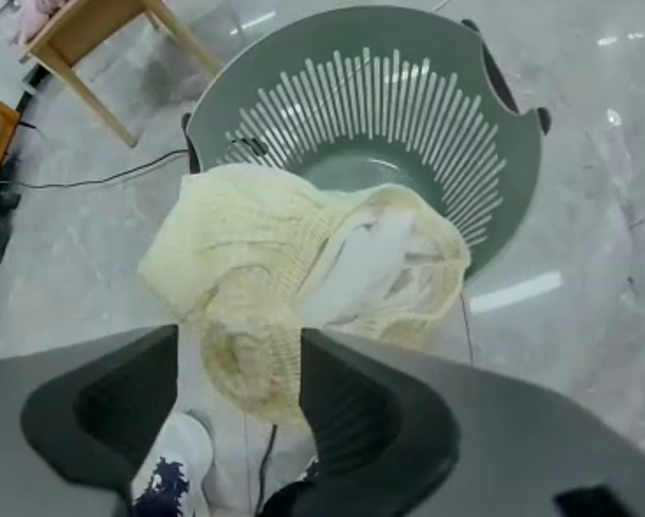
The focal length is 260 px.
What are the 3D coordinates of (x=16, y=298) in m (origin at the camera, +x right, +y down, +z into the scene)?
(-1.311, 0.270, 0.708)

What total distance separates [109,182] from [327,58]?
84.0 cm

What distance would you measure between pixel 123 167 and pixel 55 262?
1.567 ft

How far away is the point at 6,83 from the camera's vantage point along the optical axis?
94.1 centimetres

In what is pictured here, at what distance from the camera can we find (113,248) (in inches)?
24.95

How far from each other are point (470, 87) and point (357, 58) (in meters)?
0.15

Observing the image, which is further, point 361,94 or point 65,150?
point 65,150

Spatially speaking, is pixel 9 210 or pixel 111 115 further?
pixel 9 210

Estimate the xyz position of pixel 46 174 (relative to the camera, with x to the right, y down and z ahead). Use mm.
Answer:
(-1382, -373, 838)

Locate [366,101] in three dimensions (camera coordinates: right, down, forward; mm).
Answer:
(84, -248, 397)

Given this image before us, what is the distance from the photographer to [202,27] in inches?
30.44

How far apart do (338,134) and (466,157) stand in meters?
0.24

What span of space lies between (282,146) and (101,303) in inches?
26.79

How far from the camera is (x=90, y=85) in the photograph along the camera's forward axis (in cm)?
91.5

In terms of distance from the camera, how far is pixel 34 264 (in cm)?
71.6

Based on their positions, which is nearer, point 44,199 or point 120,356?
point 120,356

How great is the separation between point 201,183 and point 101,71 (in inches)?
67.55

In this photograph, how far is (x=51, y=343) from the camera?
2.021 ft

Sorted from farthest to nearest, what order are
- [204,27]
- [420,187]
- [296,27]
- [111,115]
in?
[204,27] → [111,115] → [420,187] → [296,27]

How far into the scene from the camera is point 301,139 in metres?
0.46

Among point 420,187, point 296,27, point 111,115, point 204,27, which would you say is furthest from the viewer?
point 204,27

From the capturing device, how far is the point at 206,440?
47.1cm

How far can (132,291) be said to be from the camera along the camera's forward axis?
1.944ft
